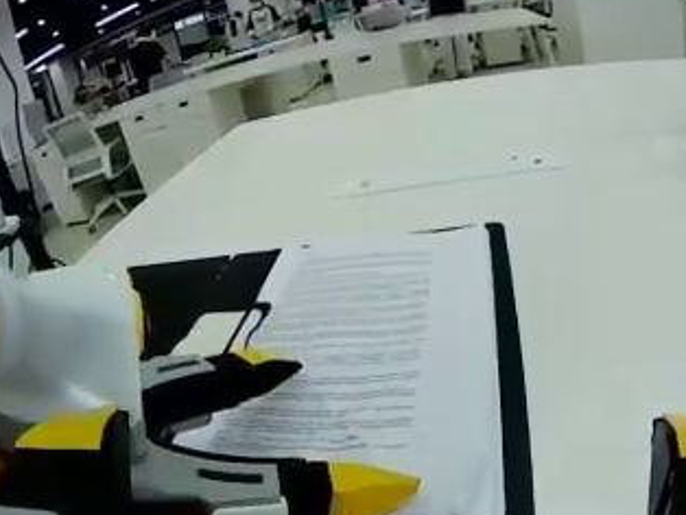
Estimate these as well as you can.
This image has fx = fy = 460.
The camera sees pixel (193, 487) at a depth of 6.0 inches.
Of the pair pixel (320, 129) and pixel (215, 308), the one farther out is pixel (320, 129).
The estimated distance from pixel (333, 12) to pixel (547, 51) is 102.3 inches.
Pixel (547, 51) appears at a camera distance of 158.9 inches.
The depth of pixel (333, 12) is 198.4 inches.
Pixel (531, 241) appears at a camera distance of 15.6 inches.
